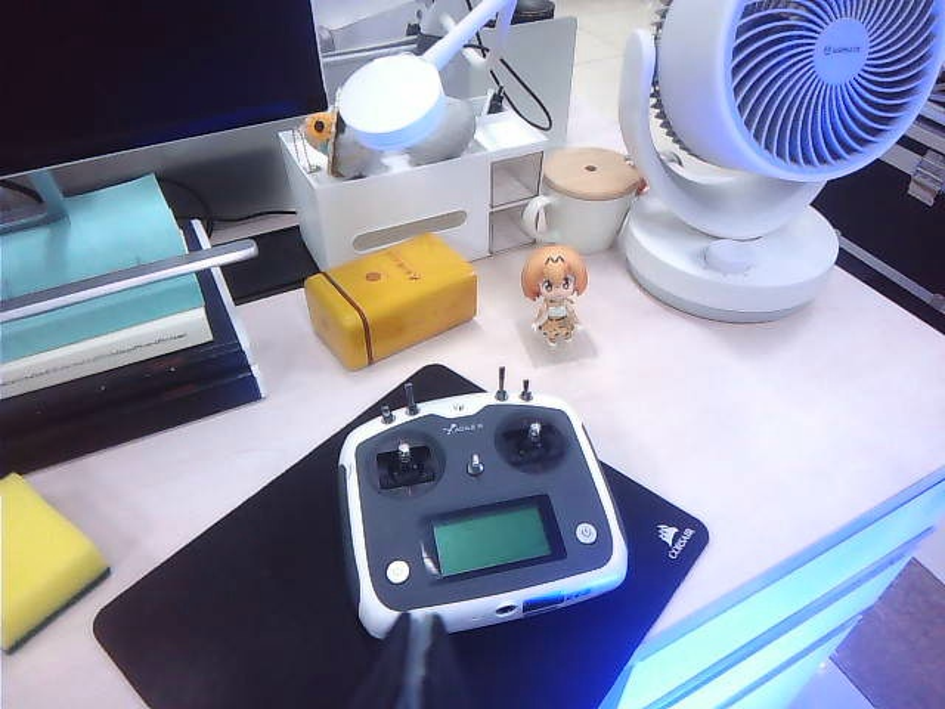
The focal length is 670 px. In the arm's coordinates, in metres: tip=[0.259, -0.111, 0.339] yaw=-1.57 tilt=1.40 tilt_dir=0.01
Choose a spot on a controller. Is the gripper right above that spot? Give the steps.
Controller: at (480, 520)
Spot straight below the gripper: below the picture
Error right in the picture ≈ -0.007 m
Error up in the picture ≈ 0.212 m
Picture right, in the arm's axes = (cos(yaw), sin(yaw)) = (cos(-1.57), sin(-1.57)) = (0.001, -1.000)
Picture up, in the arm's axes = (-sin(yaw), cos(yaw)) = (1.000, 0.001)
Move = error right · picture right + error up · picture up = -0.007 · (0.001, -1.000) + 0.212 · (1.000, 0.001) = (0.212, 0.007) m
Goal = tip + move = (0.259, -0.111) + (0.212, 0.007) = (0.471, -0.104) m
Distance to move = √(0.212² + 0.007²) = 0.212 m
Lined up (within 0.02 m)? 0.212 ≥ 0.02, so no
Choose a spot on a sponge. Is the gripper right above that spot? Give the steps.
Sponge: at (50, 560)
Spot straight below the gripper: below the picture
Error right in the picture ≈ -0.274 m
Error up in the picture ≈ 0.191 m
Picture right, in the arm's axes = (cos(yaw), sin(yaw)) = (cos(-1.57), sin(-1.57)) = (0.001, -1.000)
Picture up, in the arm's axes = (-sin(yaw), cos(yaw)) = (1.000, 0.001)
Move = error right · picture right + error up · picture up = -0.274 · (0.001, -1.000) + 0.191 · (1.000, 0.001) = (0.191, 0.274) m
Goal = tip + move = (0.259, -0.111) + (0.191, 0.274) = (0.450, 0.163) m
Distance to move = √(0.191² + 0.274²) = 0.334 m
Lined up (within 0.02 m)? 0.334 ≥ 0.02, so no
